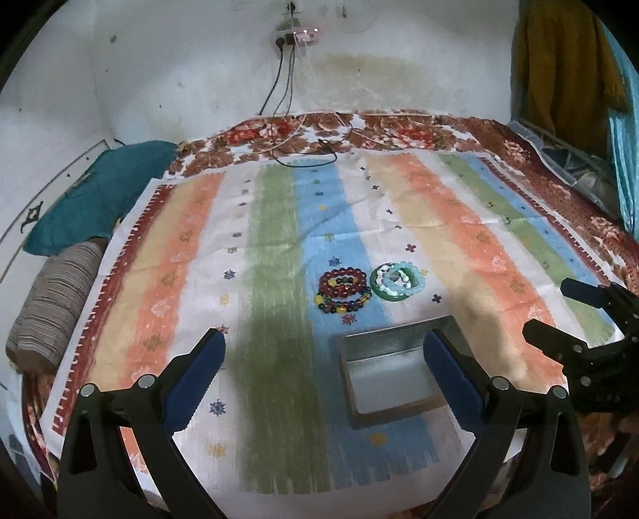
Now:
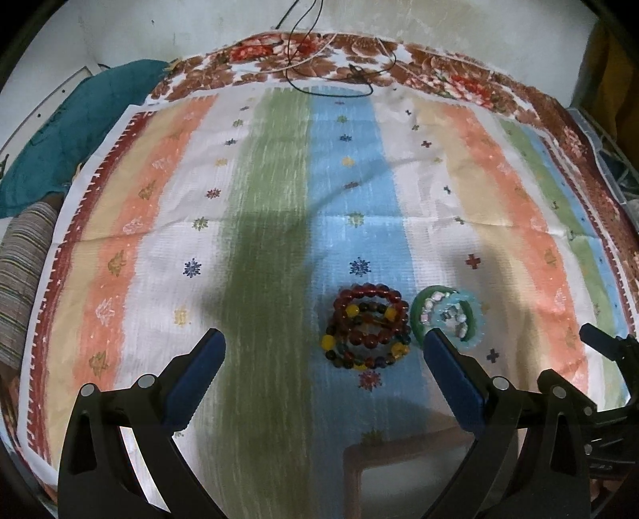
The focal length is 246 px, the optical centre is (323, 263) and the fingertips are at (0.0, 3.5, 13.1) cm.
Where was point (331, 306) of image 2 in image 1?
[318, 281]
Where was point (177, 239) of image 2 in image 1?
[216, 259]
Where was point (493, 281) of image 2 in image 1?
[428, 257]
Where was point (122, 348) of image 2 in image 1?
[176, 328]
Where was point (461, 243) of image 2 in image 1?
[401, 239]
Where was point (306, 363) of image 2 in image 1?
[307, 313]
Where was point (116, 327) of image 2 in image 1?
[171, 315]
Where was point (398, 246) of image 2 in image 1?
[358, 247]
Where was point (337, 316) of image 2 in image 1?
[323, 285]
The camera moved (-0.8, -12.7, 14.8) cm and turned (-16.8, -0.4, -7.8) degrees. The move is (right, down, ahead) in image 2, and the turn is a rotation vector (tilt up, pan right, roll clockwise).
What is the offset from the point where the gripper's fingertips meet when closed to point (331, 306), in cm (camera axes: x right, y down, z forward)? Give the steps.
In image 1: (318, 281)
Lens distortion: small
With the camera's turn undone = (318, 281) rotated by (16.8, 0.4, 7.8) degrees = (322, 207)
Shift in y = 207 - 306 = -99 px
Pixels from centre = 207 - 263 = -56 px
Depth = (focal length · move down - pixels from centre · move ahead) / shift = (246 · (-12.7) - (-56) · 14.8) / (-99) = (-3124.2 - (-828.8)) / (-99) = -2295.4 / (-99) = 23.2 cm
Right of the camera = (x - centre x) · depth / focal length = (331 - 323) · 23.2 / 246 = 0.8 cm
Down from the camera = (y - centre y) · depth / focal length = (306 - 263) · 23.2 / 246 = 4.1 cm
Offset = (right, down, depth) - fingertips = (0.8, 4.1, 23.2) - (0.0, 3.5, 13.1) = (0.8, 0.6, 10.1) cm
Between the fingers? no
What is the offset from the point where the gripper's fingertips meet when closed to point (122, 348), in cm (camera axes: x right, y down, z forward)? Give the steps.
In image 1: (176, 328)
Lens distortion: too large to triangulate
Estimated depth ≈ 19.4 cm
Right of the camera ≈ -22.7 cm
Down from the camera ≈ 9.6 cm
Offset = (right, down, depth) - fingertips = (-22.7, 9.6, 19.4) - (0.0, 3.5, 13.1) = (-22.7, 6.1, 6.3) cm
Between the fingers? no
